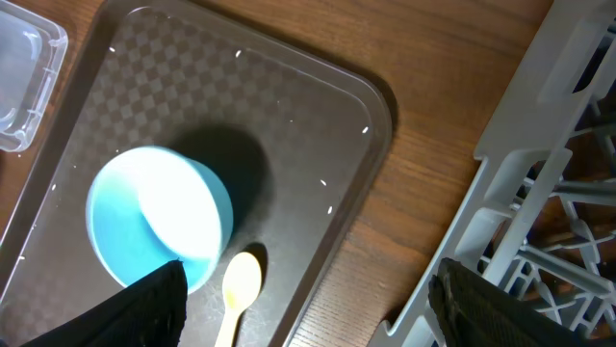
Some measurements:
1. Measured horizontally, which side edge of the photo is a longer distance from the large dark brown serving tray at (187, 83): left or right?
Right.
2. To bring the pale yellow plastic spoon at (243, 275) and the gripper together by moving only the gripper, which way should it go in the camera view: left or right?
Left.
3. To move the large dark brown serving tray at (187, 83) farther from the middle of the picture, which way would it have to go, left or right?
Left.
